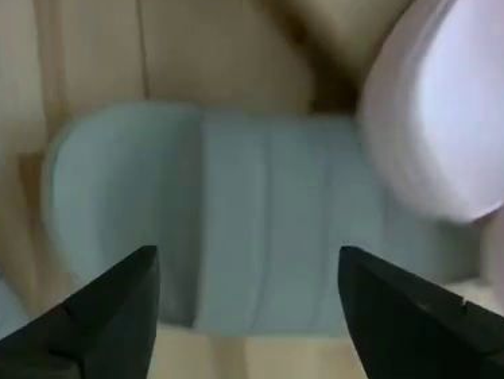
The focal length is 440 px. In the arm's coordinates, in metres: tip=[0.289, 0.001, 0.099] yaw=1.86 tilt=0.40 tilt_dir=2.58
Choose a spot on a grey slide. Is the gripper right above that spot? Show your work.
Grey slide: at (231, 186)
Spot straight below the gripper: (187, 215)
Gap right in the picture ≈ 0.015 m
Gap up in the picture ≈ 0.012 m
Picture right, in the arm's axes = (cos(yaw), sin(yaw)) = (cos(1.86), sin(1.86)) = (-0.285, 0.958)
Picture up, in the arm's axes = (-sin(yaw), cos(yaw)) = (-0.958, -0.285)
Move = gap right · picture right + gap up · picture up = 0.015 · (-0.285, 0.958) + 0.012 · (-0.958, -0.285) = (-0.016, 0.011) m
Goal = tip + move = (0.289, 0.001) + (-0.016, 0.011) = (0.273, 0.012) m
Distance to move = √((-0.016)² + 0.011²) = 0.019 m
Lined up (within 0.02 m)? 0.019 < 0.02, so yes
